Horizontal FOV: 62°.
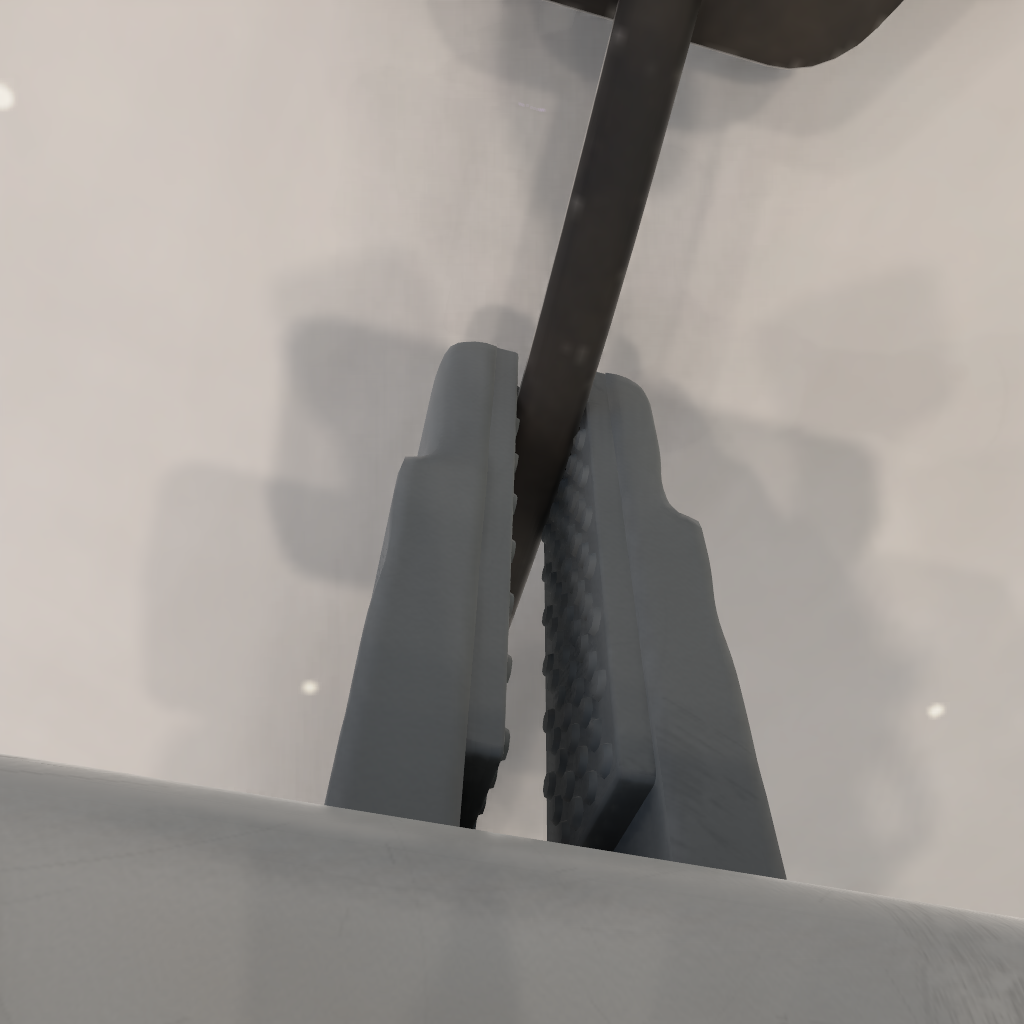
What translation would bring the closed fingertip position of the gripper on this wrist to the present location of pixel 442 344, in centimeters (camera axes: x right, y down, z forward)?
(-1.6, -0.6, 1.1)

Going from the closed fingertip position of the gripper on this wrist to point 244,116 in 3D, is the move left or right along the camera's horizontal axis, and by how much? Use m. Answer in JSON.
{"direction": "left", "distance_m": 0.046}

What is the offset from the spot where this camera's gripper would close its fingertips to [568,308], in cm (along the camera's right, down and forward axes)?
(0.4, -0.1, -3.8)

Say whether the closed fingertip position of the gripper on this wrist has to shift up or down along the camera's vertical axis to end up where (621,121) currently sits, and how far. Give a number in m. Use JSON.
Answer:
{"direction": "up", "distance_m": 0.021}

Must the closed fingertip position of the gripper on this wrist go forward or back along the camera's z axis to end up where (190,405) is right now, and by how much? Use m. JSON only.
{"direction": "forward", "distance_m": 0.019}

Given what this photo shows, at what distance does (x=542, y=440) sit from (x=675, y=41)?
0.163ft

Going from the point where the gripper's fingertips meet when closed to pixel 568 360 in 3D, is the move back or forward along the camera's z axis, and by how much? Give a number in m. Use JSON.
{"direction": "back", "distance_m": 0.035}

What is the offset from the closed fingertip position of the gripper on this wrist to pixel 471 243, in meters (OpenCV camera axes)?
(-0.010, -0.021, 0.000)

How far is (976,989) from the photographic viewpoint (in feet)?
0.158

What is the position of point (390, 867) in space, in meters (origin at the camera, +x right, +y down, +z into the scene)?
(-0.007, 0.019, 0.045)

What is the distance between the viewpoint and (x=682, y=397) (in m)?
0.161

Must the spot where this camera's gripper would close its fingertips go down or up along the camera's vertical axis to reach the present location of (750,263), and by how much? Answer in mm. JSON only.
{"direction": "up", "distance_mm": 18}

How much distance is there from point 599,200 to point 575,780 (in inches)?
2.62

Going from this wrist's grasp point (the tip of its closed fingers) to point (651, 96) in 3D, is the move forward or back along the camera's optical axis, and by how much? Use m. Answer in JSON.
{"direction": "back", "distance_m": 0.046}

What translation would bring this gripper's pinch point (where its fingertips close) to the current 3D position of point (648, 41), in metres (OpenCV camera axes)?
(0.012, -0.029, -0.048)

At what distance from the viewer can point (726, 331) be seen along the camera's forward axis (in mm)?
153

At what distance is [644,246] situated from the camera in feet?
0.474

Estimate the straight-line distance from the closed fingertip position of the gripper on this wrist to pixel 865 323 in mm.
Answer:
61

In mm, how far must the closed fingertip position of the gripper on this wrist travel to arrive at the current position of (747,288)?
41
